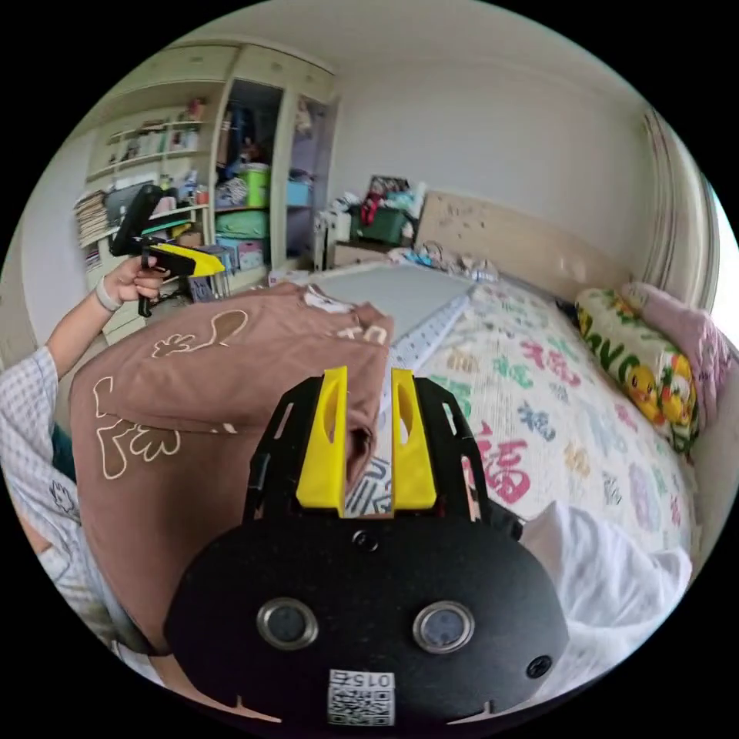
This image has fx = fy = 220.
The spot at (369, 221) or the bed at pixel (553, 432), farther from camera?
The spot at (369, 221)
In this picture, how far from the camera is the spot at (493, 257)? A rough figure will do. Don't use digits.
One thousand five hundred twenty millimetres
From the camera's point of view, which is nearer: the spot at (229, 482) or the spot at (558, 353)?
The spot at (229, 482)
From this vantage point, how far off is the spot at (353, 208)? A rough figure will do. Don't use digits.
One thousand six hundred forty-eight millimetres
